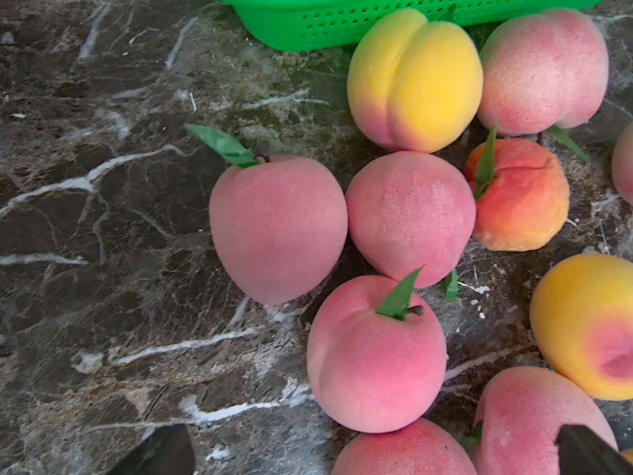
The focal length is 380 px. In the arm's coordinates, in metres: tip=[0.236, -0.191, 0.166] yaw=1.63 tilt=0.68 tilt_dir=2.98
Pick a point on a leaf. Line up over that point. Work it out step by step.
Leaf: pixel (219, 141)
Going straight down, the gripper lands at: (339, 376)
Error right in the picture ≈ -0.065 m
Error up in the picture ≈ 0.109 m
Picture right, in the arm's axes = (cos(yaw), sin(yaw)) = (cos(1.63), sin(1.63)) = (-0.059, 0.998)
Picture up, in the arm's axes = (-sin(yaw), cos(yaw)) = (-0.998, -0.059)
Move = error right × picture right + error up × picture up = -0.065 × (-0.059, 0.998) + 0.109 × (-0.998, -0.059) = (-0.105, -0.071) m
Target = tip + move = (0.236, -0.191) + (-0.105, -0.071) = (0.131, -0.262) m
Distance to move = √((-0.105)² + (-0.071)²) = 0.127 m
Already lined up (within 0.02 m)? 0.127 ≥ 0.02, so no
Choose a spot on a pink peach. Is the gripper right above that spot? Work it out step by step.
Pink peach: pixel (407, 196)
Going straight down, the gripper lands at: (339, 376)
Error right in the picture ≈ 0.034 m
Error up in the picture ≈ 0.085 m
Picture right, in the arm's axes = (cos(yaw), sin(yaw)) = (cos(1.63), sin(1.63)) = (-0.059, 0.998)
Picture up, in the arm's axes = (-sin(yaw), cos(yaw)) = (-0.998, -0.059)
Move = error right × picture right + error up × picture up = 0.034 × (-0.059, 0.998) + 0.085 × (-0.998, -0.059) = (-0.087, 0.029) m
Target = tip + move = (0.236, -0.191) + (-0.087, 0.029) = (0.149, -0.162) m
Distance to move = √((-0.087)² + 0.029²) = 0.092 m
Lined up (within 0.02 m)? 0.092 ≥ 0.02, so no
